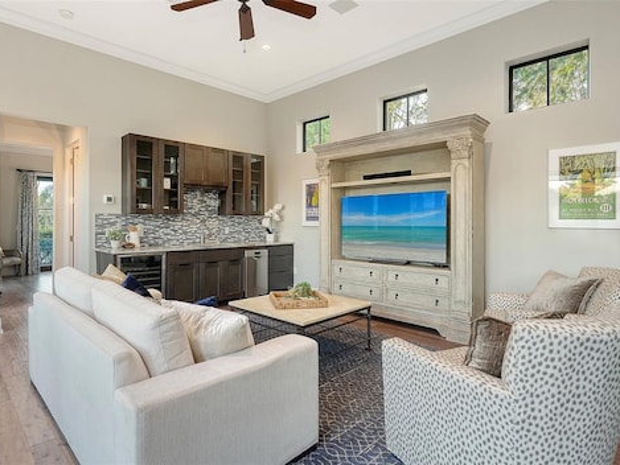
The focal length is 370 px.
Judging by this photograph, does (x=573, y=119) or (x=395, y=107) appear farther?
(x=395, y=107)

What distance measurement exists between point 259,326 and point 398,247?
6.21 ft

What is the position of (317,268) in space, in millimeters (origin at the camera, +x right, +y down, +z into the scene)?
(110, 572, 5904)

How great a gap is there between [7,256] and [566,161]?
9902 mm

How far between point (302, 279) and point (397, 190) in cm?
224

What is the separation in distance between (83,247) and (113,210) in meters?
0.60

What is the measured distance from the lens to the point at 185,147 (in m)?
5.21

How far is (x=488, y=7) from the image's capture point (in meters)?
4.06

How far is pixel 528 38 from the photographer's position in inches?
156

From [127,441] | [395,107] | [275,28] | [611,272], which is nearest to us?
[127,441]

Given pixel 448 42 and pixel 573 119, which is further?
pixel 448 42

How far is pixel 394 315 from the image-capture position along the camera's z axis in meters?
4.51

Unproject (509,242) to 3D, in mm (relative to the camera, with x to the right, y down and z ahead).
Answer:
(2080, 105, 4095)

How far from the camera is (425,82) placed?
472cm

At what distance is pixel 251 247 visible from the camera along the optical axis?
562 centimetres

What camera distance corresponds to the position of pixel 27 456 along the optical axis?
1.83 m

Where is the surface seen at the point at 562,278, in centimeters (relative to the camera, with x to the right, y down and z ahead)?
(194, 35, 305)

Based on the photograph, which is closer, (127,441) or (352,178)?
(127,441)

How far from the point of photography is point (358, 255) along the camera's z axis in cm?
497

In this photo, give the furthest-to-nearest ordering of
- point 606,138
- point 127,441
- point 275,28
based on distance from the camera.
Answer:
point 275,28 → point 606,138 → point 127,441

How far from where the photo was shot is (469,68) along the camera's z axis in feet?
14.2

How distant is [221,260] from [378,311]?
2253 millimetres

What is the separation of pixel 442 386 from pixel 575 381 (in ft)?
1.59
